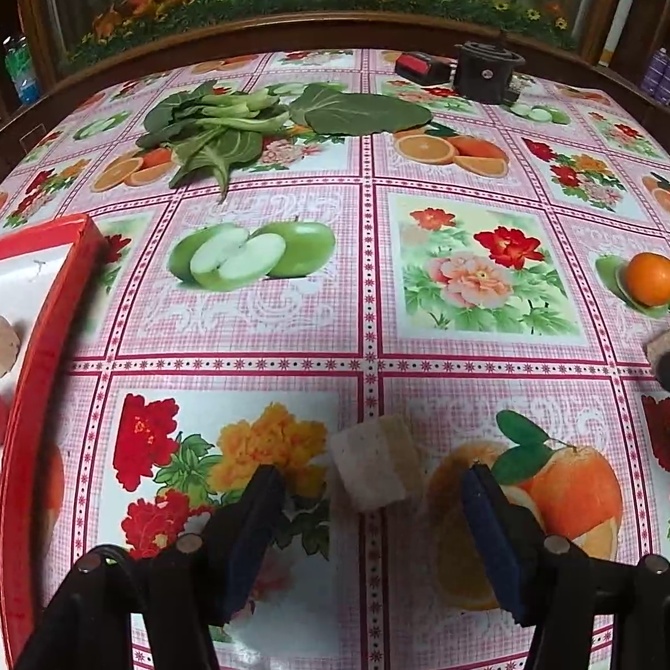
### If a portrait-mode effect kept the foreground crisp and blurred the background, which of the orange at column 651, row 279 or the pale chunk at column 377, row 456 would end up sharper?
The pale chunk

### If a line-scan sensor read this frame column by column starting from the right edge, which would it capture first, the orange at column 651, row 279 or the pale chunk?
The orange

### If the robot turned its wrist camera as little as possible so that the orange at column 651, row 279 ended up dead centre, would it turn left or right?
Right

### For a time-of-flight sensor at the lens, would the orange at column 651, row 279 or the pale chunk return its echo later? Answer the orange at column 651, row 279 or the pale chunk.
The orange

